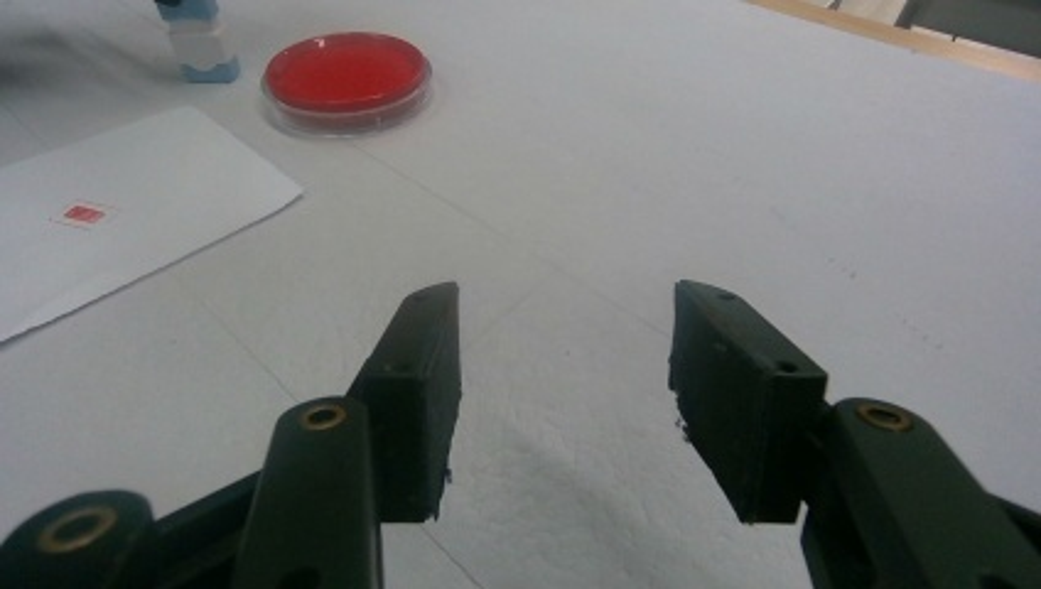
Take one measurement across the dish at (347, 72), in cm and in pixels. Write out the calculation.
Actual span ≈ 7.5 cm
Edges: (263, 83), (428, 83)
Span in pixels = 428 − 263 = 165 px
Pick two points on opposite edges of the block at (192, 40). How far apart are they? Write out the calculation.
Actual span ≈ 2.5 cm
Edges: (172, 48), (221, 31)
Span in pixels = √((221 − 172)² + (48 − 31)²) = 52 px
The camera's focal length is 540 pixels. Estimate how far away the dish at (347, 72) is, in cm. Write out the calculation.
Distance from the camera = focal length × actual span / span in pixels = 540 × 7.5 / 165 = 24.5 cm
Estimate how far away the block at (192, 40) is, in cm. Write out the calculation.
Distance from the camera = focal length × actual span / span in pixels = 540 × 2.5 / 52 = 26.0 cm
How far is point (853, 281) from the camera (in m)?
0.190
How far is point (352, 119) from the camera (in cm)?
23.9
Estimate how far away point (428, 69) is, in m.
0.261
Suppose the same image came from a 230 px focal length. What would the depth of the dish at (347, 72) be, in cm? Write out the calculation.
Distance from the camera = focal length × actual span / span in pixels = 230 × 7.5 / 165 = 10.5 cm
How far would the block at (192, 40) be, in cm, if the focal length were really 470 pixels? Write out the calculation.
Distance from the camera = focal length × actual span / span in pixels = 470 × 2.5 / 52 = 22.6 cm
